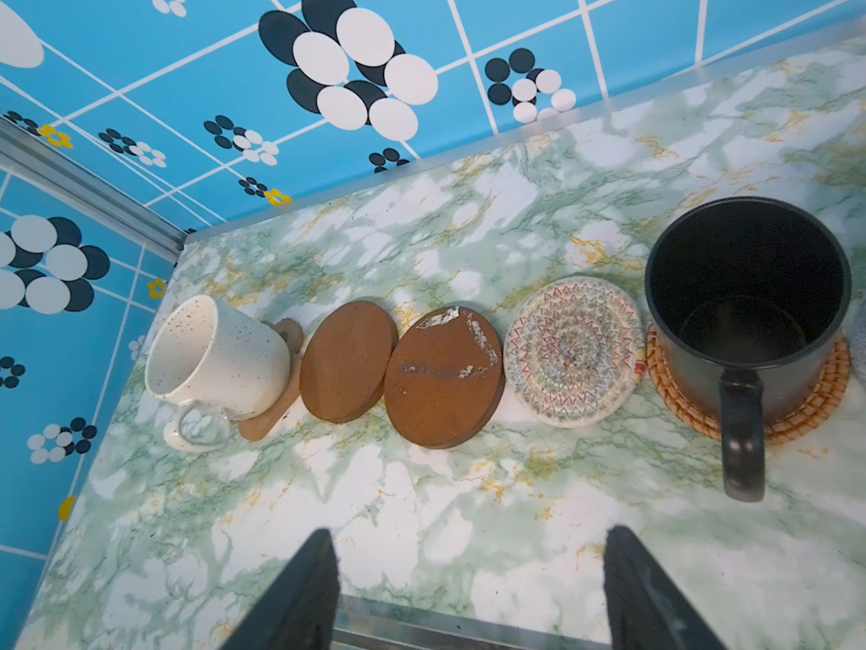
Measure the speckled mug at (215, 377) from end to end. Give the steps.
Actual size: about 11.7 cm
Edges: (170, 315), (245, 419)
Size in pixels = sqrt((245 - 170)^2 + (419 - 315)^2) = 128 px
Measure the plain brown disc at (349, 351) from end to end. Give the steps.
Actual size: about 11.1 cm
Edges: (329, 421), (364, 300)
Size in pixels = sqrt((364 - 329)^2 + (421 - 300)^2) = 126 px
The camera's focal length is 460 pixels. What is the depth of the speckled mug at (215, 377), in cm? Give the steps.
Depth = focal length * actual size / size in pixels = 460 * 11.7 / 128 = 42.0 cm
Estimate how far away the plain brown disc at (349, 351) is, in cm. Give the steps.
Depth = focal length * actual size / size in pixels = 460 * 11.1 / 126 = 40.5 cm
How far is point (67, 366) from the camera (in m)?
0.63
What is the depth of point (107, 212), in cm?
68.8
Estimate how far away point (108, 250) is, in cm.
69.5
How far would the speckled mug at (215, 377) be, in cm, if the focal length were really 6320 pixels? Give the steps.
Depth = focal length * actual size / size in pixels = 6320 * 11.7 / 128 = 577.7 cm
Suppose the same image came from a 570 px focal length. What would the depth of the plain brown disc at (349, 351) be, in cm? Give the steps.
Depth = focal length * actual size / size in pixels = 570 * 11.1 / 126 = 50.2 cm
